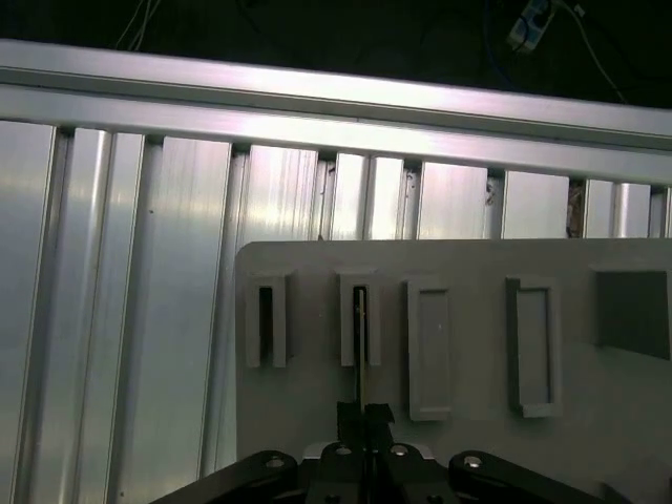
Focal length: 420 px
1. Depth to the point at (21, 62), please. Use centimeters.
About 18.7 cm.
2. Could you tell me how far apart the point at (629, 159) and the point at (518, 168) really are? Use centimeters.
About 5.5 cm.
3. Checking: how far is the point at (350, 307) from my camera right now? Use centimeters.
About 16.7 cm.
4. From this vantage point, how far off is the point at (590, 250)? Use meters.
About 0.187 m.
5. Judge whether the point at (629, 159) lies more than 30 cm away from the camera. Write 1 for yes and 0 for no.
0
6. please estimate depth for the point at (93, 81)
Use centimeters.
About 18.9 cm.
